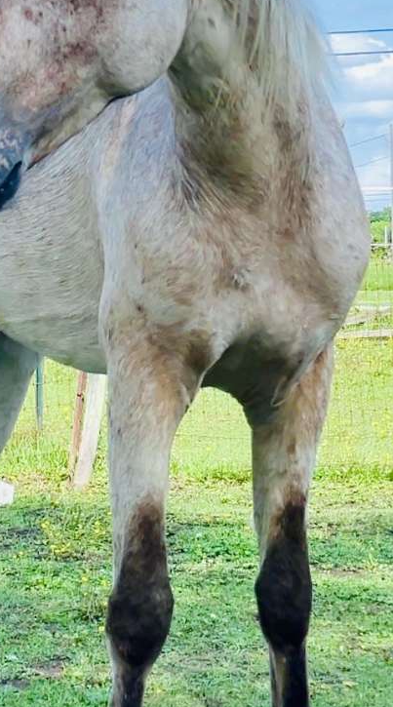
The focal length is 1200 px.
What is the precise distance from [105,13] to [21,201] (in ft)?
3.89

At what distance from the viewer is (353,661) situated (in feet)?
14.5

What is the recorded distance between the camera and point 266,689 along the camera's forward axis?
4135 millimetres

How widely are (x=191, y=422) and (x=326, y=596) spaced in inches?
188

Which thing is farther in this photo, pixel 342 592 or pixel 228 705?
pixel 342 592

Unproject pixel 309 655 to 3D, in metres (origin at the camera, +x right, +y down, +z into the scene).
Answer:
(0.41, 1.10, 4.48)

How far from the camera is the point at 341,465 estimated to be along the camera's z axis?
808 centimetres

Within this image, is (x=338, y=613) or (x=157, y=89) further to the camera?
(x=338, y=613)

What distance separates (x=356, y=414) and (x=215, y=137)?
7.38 metres

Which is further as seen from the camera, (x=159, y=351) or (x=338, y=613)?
(x=338, y=613)

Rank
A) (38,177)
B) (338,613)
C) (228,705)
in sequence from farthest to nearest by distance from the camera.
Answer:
1. (338,613)
2. (228,705)
3. (38,177)

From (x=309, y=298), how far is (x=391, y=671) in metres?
1.95

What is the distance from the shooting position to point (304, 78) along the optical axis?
2.77 m

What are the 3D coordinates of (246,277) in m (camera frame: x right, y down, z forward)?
(0.11, -0.17, 2.73)

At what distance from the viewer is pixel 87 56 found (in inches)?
88.8

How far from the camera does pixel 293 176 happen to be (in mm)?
2779

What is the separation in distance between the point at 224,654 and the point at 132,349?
2063mm

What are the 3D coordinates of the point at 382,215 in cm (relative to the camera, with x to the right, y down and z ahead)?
(292, -217, 1883)

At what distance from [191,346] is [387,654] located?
2173 millimetres

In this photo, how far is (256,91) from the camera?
2689 mm

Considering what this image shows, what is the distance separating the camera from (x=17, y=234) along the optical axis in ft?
11.2

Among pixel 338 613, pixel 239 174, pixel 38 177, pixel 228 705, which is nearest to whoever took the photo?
pixel 239 174

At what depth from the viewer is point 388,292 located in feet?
37.4
